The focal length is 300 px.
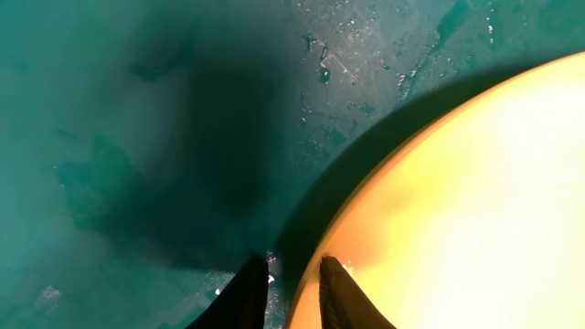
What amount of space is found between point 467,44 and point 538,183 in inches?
2.12

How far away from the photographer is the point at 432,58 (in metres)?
0.088

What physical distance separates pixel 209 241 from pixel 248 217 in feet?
0.049

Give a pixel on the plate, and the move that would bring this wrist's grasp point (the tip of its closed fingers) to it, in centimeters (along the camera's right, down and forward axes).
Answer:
(475, 201), offset (6.2, -2.2, 0.3)

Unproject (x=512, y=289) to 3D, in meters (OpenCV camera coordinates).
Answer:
(0.083, 0.047, 0.111)

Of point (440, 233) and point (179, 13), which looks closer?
point (179, 13)

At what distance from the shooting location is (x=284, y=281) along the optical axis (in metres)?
0.103

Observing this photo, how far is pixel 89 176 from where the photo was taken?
88mm

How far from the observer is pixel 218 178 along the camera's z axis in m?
0.091

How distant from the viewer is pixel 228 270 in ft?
0.326

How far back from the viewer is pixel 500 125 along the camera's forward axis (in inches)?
3.60

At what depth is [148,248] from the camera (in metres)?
0.095

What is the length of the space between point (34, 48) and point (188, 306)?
3.52 inches

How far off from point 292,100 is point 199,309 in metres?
0.078

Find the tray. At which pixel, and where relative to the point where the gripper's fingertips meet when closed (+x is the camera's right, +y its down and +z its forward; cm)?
(137, 109), offset (-4.4, -5.0, -1.1)

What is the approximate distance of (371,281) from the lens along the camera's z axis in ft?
0.332

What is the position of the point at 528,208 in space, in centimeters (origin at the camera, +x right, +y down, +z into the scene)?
(8.2, 1.5, 10.2)

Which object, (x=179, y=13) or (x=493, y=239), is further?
(x=493, y=239)
